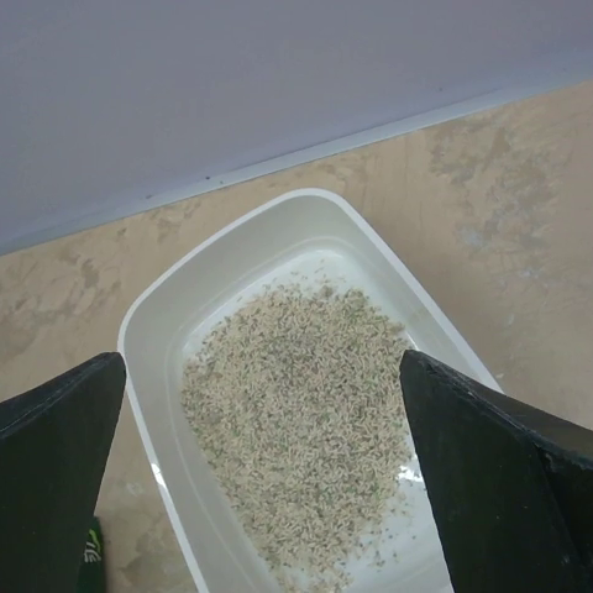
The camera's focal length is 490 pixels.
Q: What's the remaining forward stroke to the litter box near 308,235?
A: 12.0 inches
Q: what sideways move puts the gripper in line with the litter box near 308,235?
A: right: 1.9 inches
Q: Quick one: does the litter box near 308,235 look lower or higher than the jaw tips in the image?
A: higher
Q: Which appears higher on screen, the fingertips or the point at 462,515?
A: the fingertips
